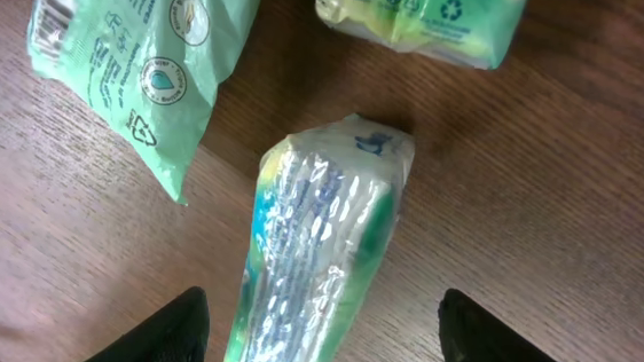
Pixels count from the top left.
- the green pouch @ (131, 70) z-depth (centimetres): 11.0
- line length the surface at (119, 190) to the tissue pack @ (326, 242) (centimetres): 11.5
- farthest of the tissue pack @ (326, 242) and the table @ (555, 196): table
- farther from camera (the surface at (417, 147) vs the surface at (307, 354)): surface at (417, 147)
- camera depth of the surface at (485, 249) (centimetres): 12.9
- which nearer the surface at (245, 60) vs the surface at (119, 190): surface at (245, 60)
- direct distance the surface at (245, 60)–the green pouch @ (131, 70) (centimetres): 3.8
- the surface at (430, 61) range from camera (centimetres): 11.7
